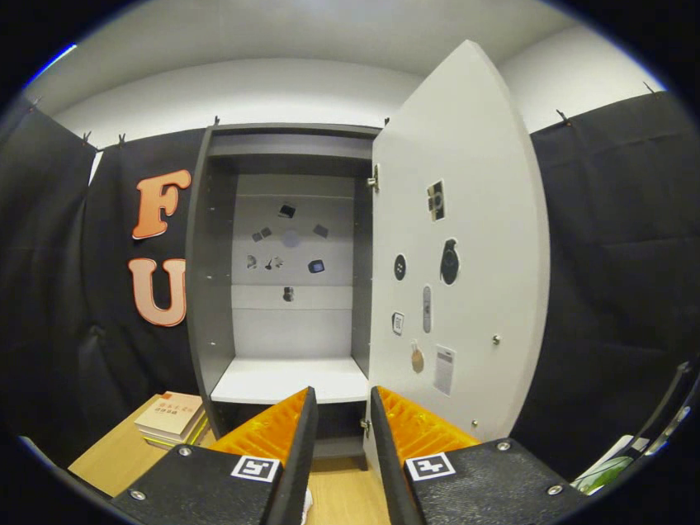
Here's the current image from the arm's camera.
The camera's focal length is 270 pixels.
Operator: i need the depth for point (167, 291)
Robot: 62.6 cm
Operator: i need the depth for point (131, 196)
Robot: 60.5 cm
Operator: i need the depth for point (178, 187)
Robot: 65.0 cm
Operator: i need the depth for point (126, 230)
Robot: 59.8 cm
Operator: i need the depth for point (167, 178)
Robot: 63.9 cm
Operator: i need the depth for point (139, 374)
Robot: 56.7 cm
